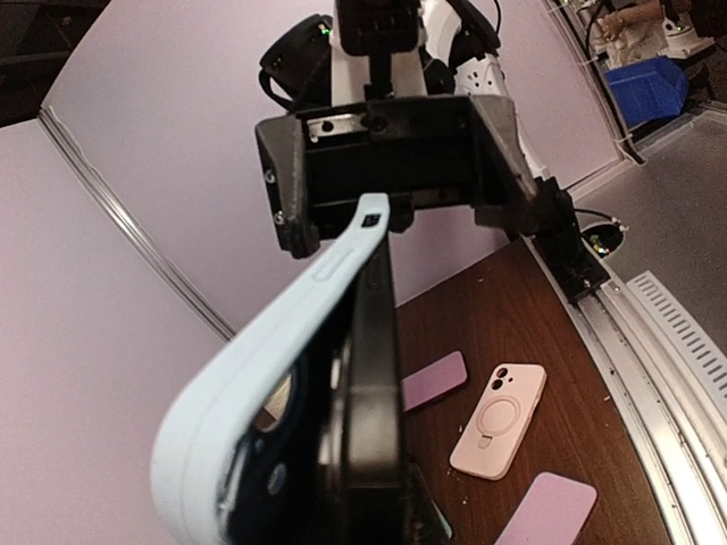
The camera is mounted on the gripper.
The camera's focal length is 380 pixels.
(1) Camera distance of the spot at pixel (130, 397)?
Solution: I'd say 63.2 cm.
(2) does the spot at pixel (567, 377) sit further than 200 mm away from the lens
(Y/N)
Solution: Y
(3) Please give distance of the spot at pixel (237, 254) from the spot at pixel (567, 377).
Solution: Around 72.6 cm.
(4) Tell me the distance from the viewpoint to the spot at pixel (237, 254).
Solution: I'd say 85.0 cm.
